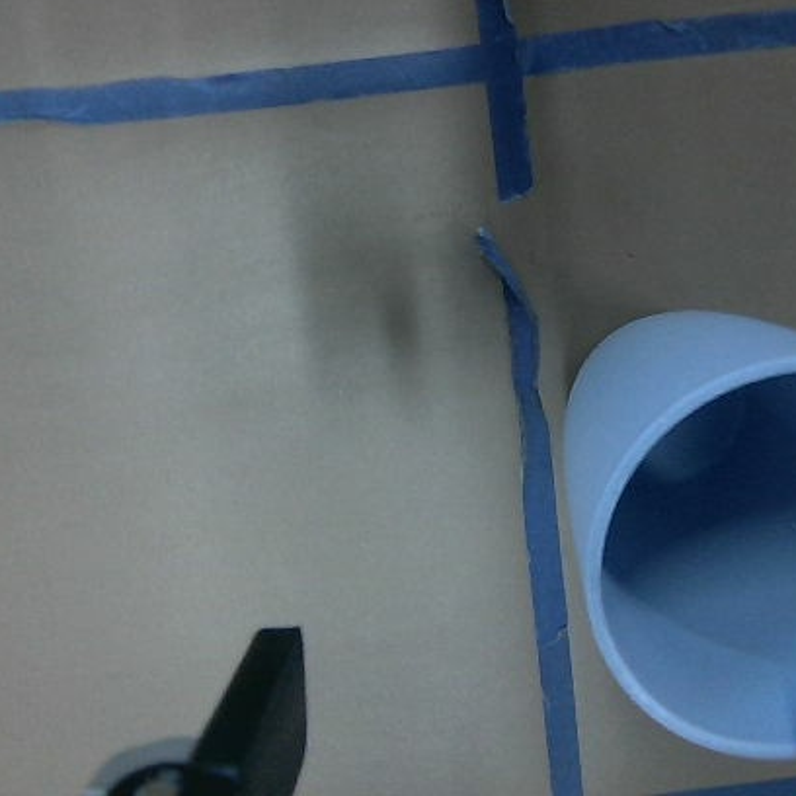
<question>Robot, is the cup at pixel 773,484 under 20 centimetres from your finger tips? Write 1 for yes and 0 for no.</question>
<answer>1</answer>
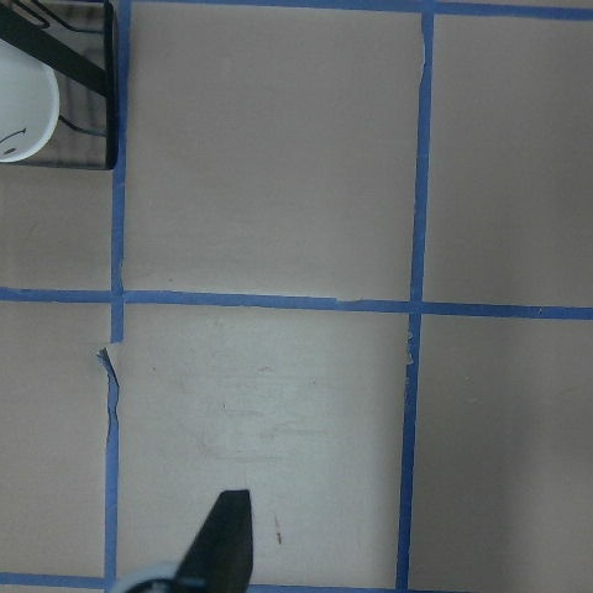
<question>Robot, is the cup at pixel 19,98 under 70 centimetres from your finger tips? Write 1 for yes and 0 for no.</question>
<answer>1</answer>
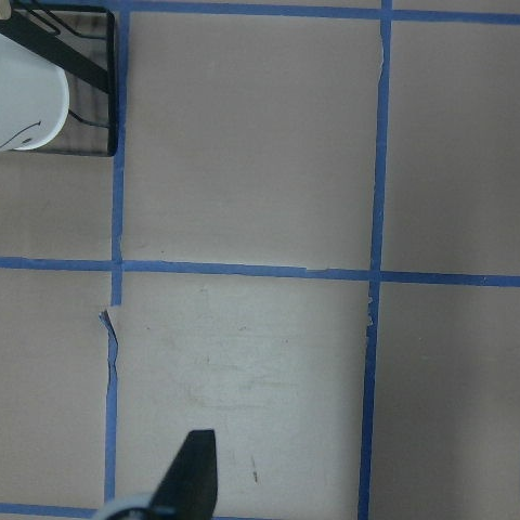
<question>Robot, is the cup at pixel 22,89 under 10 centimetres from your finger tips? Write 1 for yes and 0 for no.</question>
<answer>0</answer>
